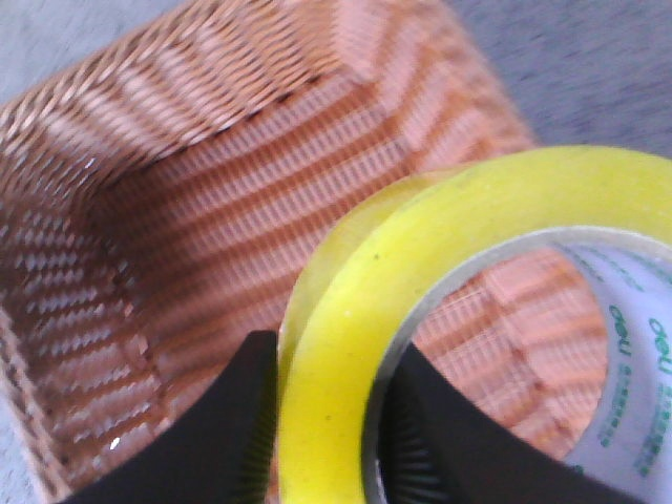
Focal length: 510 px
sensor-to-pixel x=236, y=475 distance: 6.2 cm
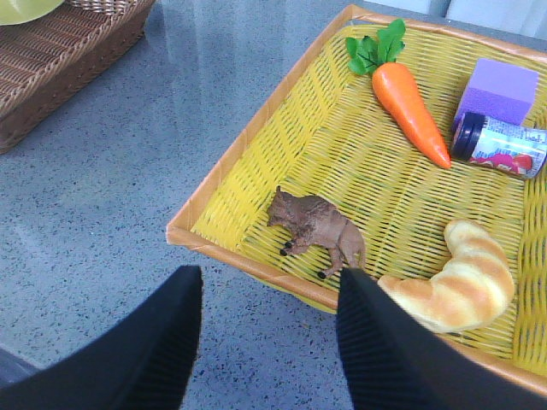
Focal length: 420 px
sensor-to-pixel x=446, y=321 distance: 29.2 cm
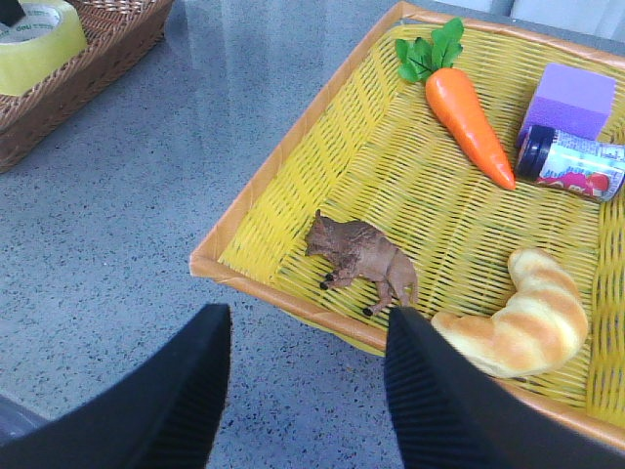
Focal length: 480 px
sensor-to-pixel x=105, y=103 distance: 48.6 cm
